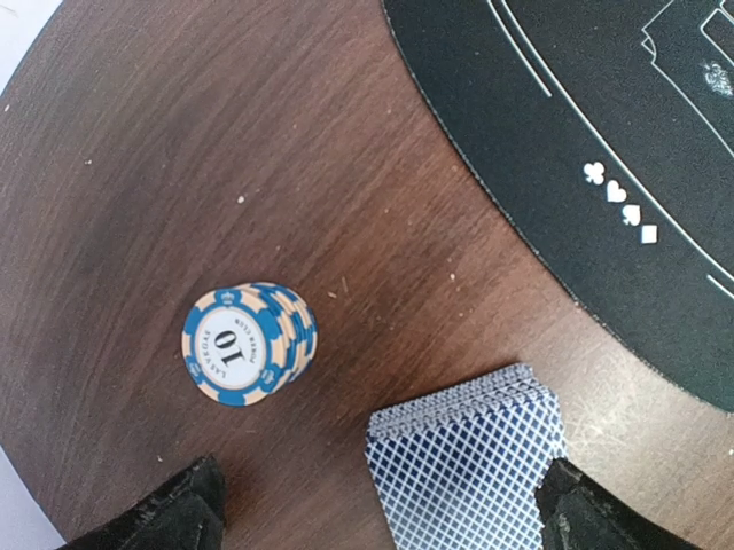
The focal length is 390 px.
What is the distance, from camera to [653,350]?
0.12 meters

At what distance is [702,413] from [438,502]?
121 millimetres

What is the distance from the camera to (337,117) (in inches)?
5.73

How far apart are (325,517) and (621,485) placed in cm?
12.6

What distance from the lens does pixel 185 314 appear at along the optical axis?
15.4 cm

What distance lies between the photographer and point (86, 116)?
17.0cm

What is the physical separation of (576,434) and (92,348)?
23.1 centimetres

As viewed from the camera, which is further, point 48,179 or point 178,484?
point 48,179

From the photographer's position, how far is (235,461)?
0.491 ft

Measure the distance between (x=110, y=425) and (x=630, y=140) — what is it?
27.8 cm

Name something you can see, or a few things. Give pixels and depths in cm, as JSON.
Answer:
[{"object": "card deck", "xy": [465, 460], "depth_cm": 11.7}]

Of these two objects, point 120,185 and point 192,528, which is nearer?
point 192,528

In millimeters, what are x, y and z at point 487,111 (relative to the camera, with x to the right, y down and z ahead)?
(43, -67, 135)

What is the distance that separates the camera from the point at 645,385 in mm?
125

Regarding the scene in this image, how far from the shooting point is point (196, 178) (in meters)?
0.15

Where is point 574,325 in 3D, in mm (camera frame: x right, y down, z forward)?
(73, 15, 130)

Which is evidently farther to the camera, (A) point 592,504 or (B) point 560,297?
(B) point 560,297

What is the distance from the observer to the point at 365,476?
0.14 meters
